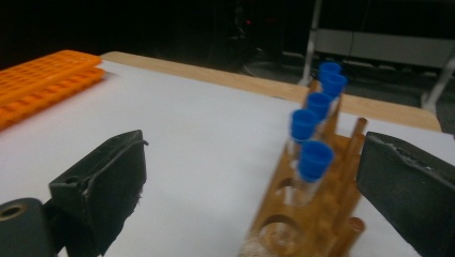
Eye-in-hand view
If the gripper fingers can only open to 3.8 centimeters, is the blue cap @ (x=317, y=153) narrow enough to fit between them?
Answer:
yes
compared to the orange perforated plastic rack @ (x=40, y=82), is the blue cap @ (x=317, y=153) closer to or farther from the camera?
Answer:
closer
Find the blue cap @ (x=317, y=153) in the image. Is the orange perforated plastic rack @ (x=40, y=82) to the right or left of it?
Answer:
left
Given the blue cap @ (x=317, y=153), is the orange perforated plastic rack @ (x=40, y=82) down or up from it in the picture?
Answer:
up
